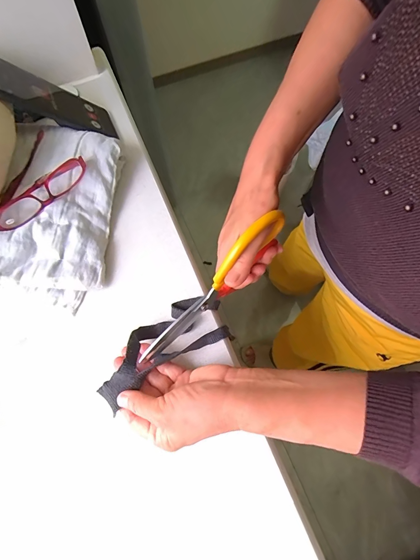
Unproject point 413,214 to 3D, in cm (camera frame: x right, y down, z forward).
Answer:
(14.8, -4.7, 22.3)

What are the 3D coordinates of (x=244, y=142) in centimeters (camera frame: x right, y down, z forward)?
(24.2, -96.7, 214.6)

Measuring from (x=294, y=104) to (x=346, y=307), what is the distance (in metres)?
0.31

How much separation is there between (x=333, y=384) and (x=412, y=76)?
0.761 ft

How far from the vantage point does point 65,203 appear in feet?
1.22

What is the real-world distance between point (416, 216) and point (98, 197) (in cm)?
34.8

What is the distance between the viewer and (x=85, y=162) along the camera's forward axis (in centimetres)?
38.7

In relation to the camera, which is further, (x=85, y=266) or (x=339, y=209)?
(x=85, y=266)

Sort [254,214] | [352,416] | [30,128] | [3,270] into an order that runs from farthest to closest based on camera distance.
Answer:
[30,128]
[3,270]
[254,214]
[352,416]

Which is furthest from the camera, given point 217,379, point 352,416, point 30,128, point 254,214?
point 30,128

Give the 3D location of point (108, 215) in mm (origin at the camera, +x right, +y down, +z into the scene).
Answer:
(-134, -85, 395)

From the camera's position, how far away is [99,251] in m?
0.37

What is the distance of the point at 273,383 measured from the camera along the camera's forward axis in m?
0.26

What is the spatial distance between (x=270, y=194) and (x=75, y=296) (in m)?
0.26

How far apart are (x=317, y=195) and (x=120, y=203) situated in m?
0.26

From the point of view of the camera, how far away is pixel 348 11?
280 millimetres

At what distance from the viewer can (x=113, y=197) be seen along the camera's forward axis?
40.4cm

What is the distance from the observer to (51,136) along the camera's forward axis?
1.281 ft

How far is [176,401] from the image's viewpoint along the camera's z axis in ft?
0.82

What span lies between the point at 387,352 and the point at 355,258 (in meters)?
0.26

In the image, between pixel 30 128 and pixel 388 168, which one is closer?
pixel 388 168

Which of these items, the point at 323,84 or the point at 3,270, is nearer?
the point at 323,84

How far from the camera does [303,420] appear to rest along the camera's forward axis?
23.0cm
